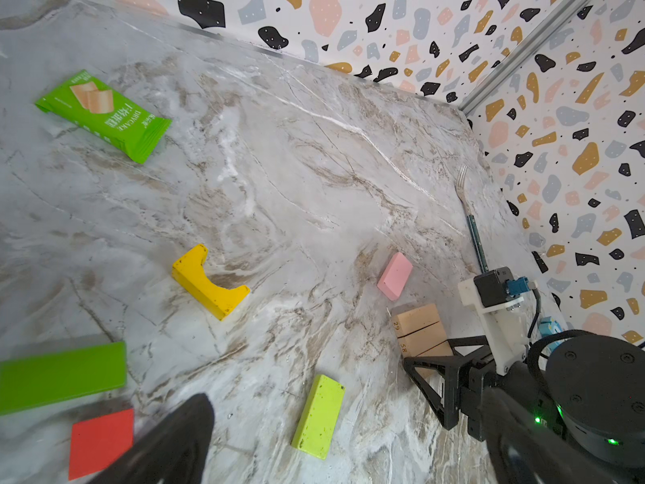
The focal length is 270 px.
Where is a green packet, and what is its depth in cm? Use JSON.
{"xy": [83, 99], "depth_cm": 24.1}
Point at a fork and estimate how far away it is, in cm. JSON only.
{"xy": [462, 175], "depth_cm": 59.8}
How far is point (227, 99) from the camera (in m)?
0.340
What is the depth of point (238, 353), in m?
0.248
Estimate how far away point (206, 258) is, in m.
0.262
